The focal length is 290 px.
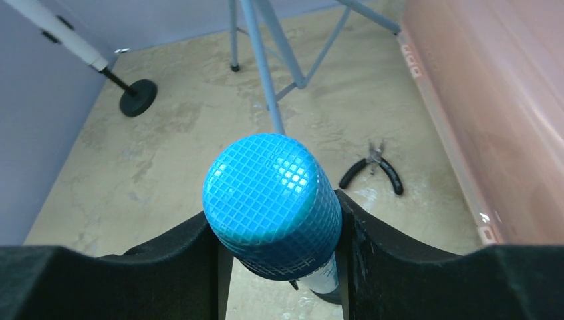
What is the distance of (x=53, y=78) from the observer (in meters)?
0.747

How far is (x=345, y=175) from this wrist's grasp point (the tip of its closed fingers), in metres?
0.300

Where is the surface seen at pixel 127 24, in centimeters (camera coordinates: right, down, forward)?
(-44.8, -39.1, 79.9)

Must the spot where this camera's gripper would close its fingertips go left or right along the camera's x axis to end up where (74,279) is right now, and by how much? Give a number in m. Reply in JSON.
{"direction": "left", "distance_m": 0.027}

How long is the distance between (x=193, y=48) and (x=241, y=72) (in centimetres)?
20.0

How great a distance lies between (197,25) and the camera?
0.757m

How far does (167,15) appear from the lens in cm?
74.7

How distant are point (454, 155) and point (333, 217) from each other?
0.827ft

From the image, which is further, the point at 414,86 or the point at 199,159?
the point at 199,159

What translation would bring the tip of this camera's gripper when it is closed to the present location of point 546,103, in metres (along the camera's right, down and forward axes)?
(0.173, -0.056, 0.040)

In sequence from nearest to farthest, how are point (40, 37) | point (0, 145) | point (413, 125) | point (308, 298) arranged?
point (308, 298) → point (413, 125) → point (0, 145) → point (40, 37)

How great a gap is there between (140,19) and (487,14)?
2.706 ft

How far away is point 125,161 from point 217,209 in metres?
0.663

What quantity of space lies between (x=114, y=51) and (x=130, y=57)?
0.118 metres

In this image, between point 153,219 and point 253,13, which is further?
point 153,219

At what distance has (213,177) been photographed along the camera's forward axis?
0.286 ft

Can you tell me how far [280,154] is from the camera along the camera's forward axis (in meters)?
0.085

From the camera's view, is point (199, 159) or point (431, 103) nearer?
point (431, 103)

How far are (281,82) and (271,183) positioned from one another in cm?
52.6

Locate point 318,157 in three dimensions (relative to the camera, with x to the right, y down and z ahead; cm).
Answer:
(5.2, -1.2, 47.6)

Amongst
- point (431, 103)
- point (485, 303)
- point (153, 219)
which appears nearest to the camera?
point (485, 303)

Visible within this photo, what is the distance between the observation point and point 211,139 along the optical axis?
580 millimetres

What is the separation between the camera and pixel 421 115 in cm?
44.3

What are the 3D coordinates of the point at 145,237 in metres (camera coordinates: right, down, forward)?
(-0.265, 0.136, 0.536)

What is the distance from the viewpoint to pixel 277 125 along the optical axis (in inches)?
15.36

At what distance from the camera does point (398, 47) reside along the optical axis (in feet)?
1.680

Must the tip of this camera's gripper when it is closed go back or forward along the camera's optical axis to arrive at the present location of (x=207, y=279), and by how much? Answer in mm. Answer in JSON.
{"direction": "back", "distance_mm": 62}
